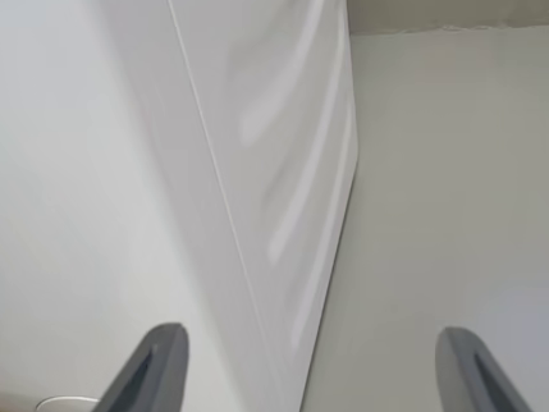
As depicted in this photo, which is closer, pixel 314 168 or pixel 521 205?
pixel 314 168

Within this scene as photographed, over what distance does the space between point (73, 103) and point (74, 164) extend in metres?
0.030

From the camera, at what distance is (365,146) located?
0.744m

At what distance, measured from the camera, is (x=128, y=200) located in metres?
0.260

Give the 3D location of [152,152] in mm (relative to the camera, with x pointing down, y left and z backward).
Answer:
(-20, 46, -247)

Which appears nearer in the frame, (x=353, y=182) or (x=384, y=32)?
(x=353, y=182)

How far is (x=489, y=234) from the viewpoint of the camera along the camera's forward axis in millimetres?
603

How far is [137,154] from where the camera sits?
244 millimetres

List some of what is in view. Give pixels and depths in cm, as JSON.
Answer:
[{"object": "white front-loading washing machine", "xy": [50, 103], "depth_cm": 23.6}]

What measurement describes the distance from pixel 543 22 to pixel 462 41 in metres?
0.111

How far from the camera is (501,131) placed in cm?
72.9

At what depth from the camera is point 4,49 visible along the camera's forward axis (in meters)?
0.225

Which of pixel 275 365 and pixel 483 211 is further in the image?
pixel 483 211

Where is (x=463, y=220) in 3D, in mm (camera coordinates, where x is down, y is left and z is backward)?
(15, -188, -624)

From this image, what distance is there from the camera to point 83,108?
23.4cm

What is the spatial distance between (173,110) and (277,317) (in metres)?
0.190

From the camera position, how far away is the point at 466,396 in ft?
0.308

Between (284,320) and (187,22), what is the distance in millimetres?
225
